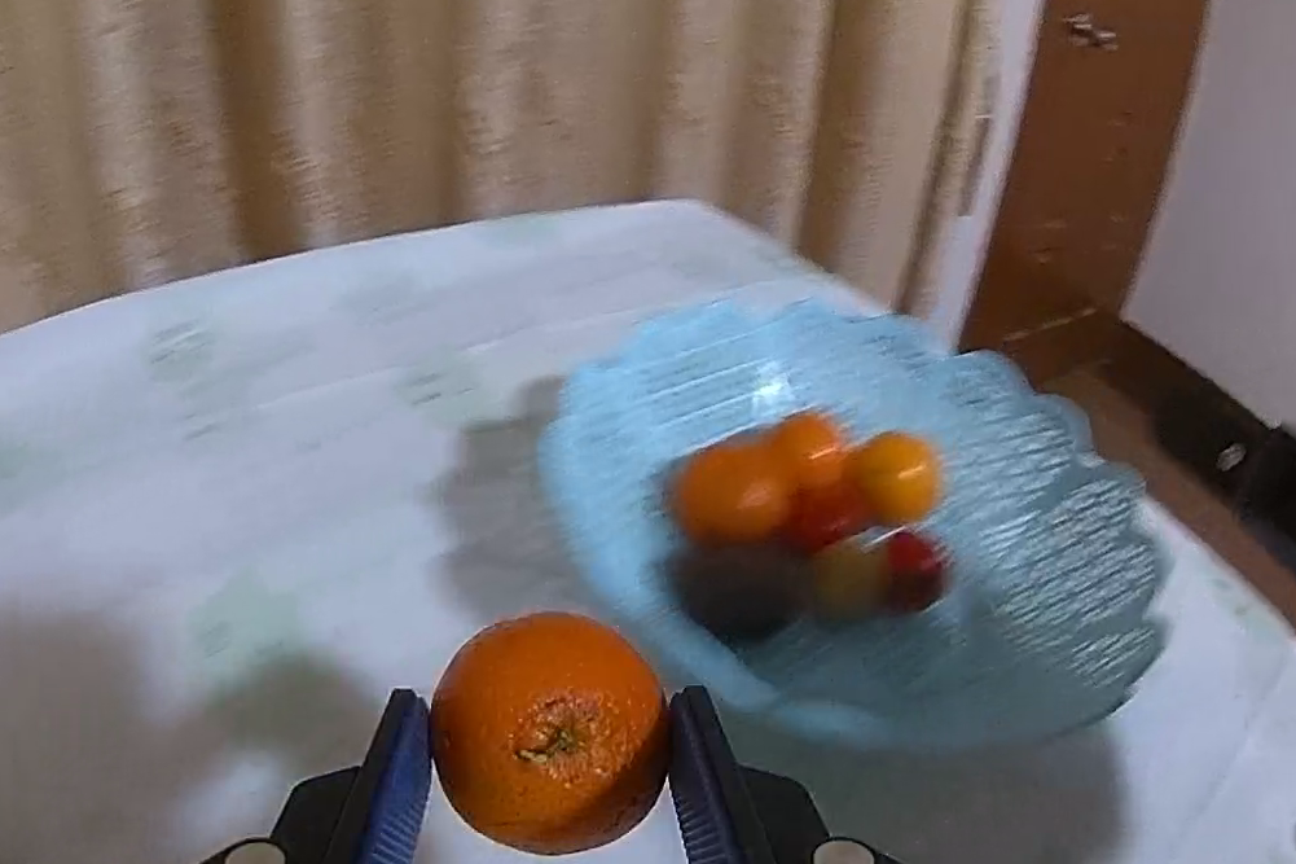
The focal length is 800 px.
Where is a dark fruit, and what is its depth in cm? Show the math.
Position in the image: (739, 595)
Edge pixels: (735, 546), (740, 642)
Span in the image = √((740 - 735)² + (642 - 546)²) = 96 px
Physical span ≈ 3.1 cm
Depth = focal length · physical span / span in the image = 800 · 3.1 / 96 = 25.8 cm
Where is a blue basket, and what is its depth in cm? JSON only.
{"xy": [1042, 636], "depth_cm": 23.8}
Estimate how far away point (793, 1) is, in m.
0.677
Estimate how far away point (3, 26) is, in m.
0.405
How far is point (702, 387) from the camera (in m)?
0.314
